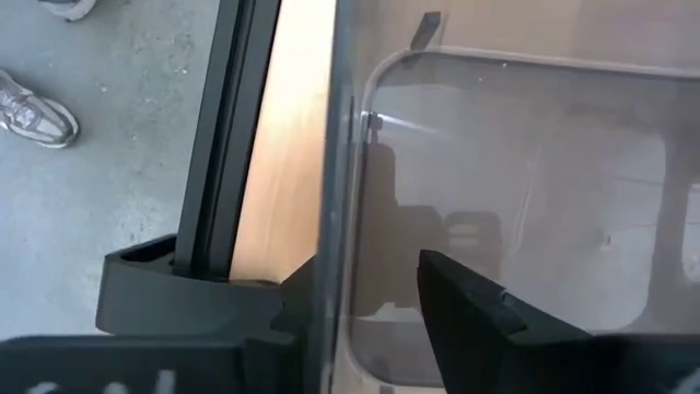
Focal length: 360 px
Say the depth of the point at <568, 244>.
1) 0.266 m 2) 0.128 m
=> 2
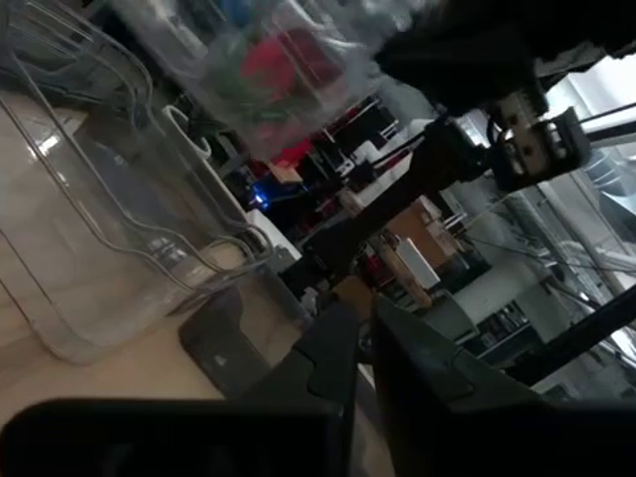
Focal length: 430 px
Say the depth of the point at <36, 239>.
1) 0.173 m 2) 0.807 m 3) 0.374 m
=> 3
